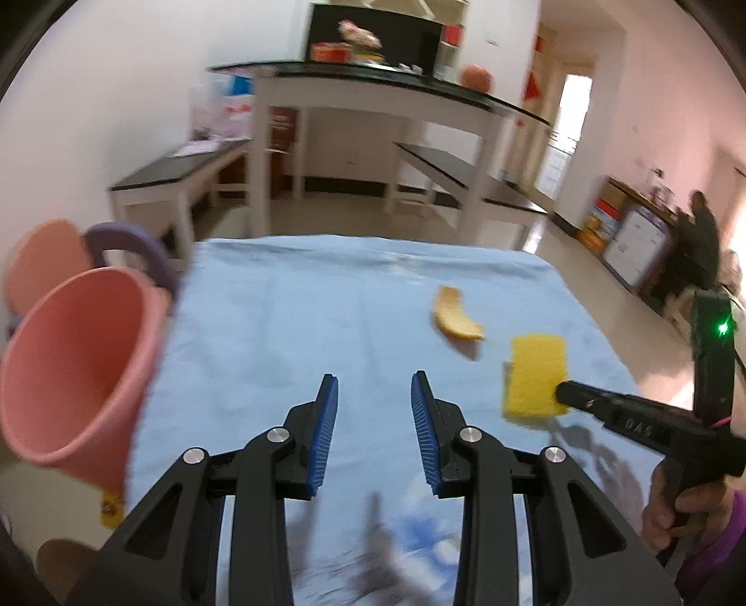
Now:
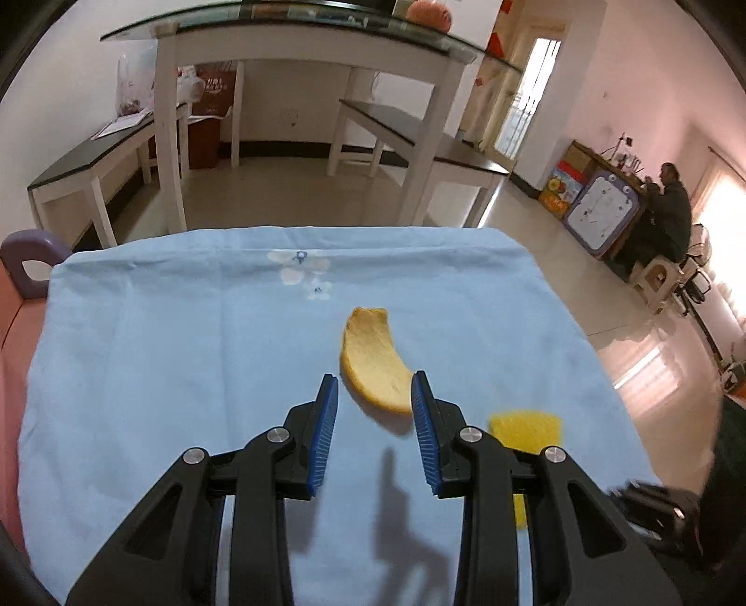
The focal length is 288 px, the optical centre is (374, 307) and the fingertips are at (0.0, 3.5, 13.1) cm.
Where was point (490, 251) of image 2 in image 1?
[525, 267]
